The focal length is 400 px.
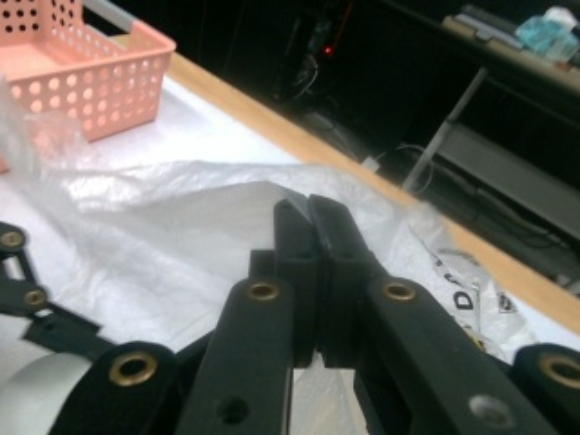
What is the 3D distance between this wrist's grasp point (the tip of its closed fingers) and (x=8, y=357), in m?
0.202

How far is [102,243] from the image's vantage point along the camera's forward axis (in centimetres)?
27.5

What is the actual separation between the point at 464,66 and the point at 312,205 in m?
1.566

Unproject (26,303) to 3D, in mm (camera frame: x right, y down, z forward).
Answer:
(-91, 30, 131)

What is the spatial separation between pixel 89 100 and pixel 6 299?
9.93 inches

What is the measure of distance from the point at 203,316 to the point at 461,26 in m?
1.094

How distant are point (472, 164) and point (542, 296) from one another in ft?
4.239

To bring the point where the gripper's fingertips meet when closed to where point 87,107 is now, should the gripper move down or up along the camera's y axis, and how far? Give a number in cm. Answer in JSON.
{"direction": "up", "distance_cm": 10.2}

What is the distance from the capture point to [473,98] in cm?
148.8

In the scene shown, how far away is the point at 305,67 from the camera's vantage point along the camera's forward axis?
1.873m

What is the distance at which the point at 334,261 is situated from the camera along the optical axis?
0.079 meters

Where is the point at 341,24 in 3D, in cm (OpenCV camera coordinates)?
(23.9, -89.7, 183.3)

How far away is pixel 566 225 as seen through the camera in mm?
1507

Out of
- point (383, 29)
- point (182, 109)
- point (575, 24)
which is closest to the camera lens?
point (182, 109)

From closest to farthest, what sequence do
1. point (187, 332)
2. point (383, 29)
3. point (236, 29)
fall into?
1. point (187, 332)
2. point (236, 29)
3. point (383, 29)

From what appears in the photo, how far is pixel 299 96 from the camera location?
1920 millimetres

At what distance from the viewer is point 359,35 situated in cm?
176.2

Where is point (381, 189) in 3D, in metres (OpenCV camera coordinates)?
(0.113, -0.035, 0.495)

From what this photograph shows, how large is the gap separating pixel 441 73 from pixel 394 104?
0.243m

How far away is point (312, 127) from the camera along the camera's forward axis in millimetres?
1934

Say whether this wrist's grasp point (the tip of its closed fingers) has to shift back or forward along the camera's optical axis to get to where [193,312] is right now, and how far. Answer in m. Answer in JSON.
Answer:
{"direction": "forward", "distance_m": 0.154}

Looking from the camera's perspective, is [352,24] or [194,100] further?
[352,24]

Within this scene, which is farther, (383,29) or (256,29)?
(383,29)

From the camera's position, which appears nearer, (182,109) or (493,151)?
(182,109)

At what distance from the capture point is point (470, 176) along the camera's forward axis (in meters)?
1.686

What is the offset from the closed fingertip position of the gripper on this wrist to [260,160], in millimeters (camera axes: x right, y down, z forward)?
(-37, -69, 318)

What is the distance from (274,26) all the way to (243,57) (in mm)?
164
